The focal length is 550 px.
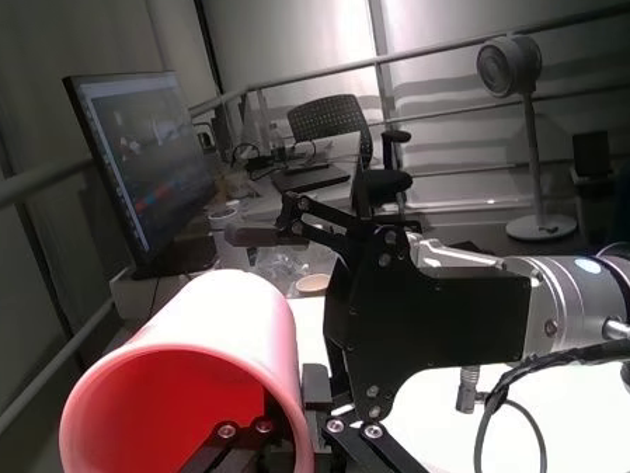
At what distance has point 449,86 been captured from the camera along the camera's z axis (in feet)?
10.37

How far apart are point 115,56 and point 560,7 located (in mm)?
2238

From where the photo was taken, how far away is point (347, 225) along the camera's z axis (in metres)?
0.25

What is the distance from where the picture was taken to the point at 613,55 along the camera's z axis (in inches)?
115.18

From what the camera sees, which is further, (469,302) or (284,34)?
(284,34)

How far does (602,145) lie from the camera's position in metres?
2.59

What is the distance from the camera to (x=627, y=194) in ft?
6.43

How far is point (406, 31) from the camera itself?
3090 mm

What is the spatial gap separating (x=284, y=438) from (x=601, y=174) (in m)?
2.83

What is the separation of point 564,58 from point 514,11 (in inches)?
14.19

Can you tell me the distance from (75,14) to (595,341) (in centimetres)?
196.4

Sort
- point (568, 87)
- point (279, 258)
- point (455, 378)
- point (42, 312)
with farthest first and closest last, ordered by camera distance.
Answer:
point (568, 87)
point (42, 312)
point (279, 258)
point (455, 378)

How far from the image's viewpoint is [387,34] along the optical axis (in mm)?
3108

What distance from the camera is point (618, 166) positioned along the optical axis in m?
3.04

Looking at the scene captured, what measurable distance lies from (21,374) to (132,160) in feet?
1.88

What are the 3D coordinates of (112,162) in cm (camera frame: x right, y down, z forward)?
(-38.2, -14.0, 100.6)

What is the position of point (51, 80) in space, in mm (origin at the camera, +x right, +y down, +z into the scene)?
(-788, -466, 1566)

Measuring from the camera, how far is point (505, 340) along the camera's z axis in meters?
0.28

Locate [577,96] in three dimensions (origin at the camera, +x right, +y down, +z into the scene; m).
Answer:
(1.391, -0.749, 3.029)

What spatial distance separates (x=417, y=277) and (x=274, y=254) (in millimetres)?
998

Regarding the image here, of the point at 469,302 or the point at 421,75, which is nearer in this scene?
the point at 469,302

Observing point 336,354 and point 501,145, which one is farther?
point 501,145

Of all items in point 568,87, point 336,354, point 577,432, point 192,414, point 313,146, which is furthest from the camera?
point 568,87
